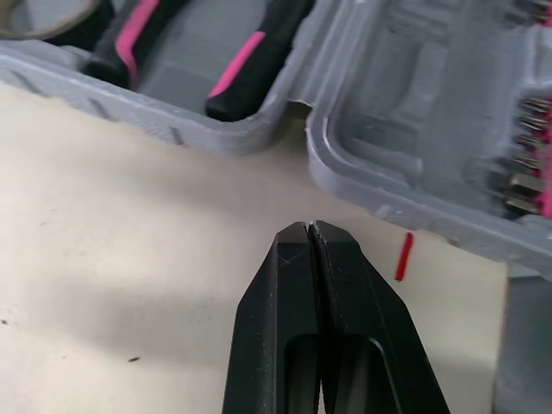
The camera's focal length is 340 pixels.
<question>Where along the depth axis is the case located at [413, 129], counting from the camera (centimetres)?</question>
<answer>Close to 11.2 centimetres.</answer>
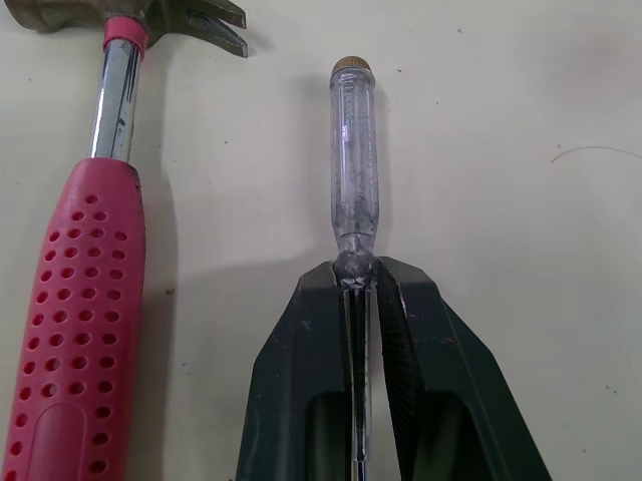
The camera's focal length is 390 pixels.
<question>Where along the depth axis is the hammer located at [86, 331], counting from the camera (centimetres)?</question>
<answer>Close to 7.7 centimetres.</answer>
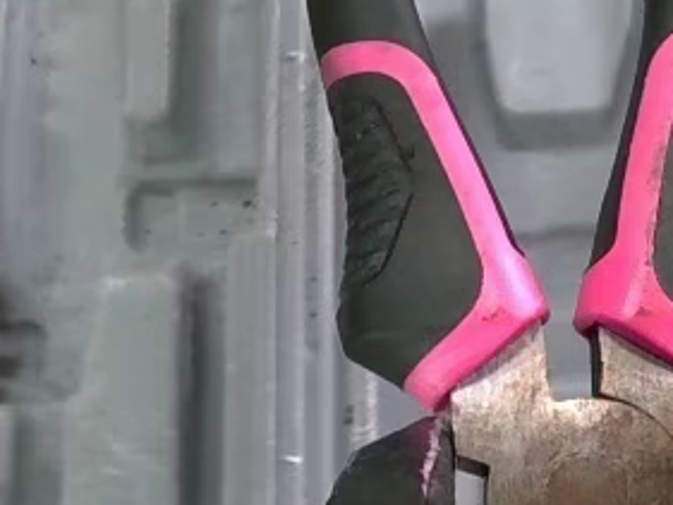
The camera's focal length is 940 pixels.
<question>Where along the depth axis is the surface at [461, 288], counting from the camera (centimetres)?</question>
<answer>Close to 9.6 centimetres.</answer>
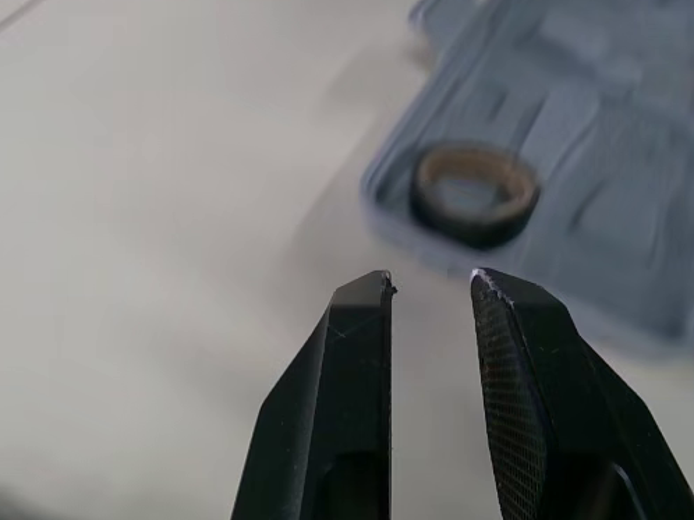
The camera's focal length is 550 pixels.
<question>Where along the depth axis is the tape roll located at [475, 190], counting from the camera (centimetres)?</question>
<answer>Close to 19.5 centimetres.</answer>
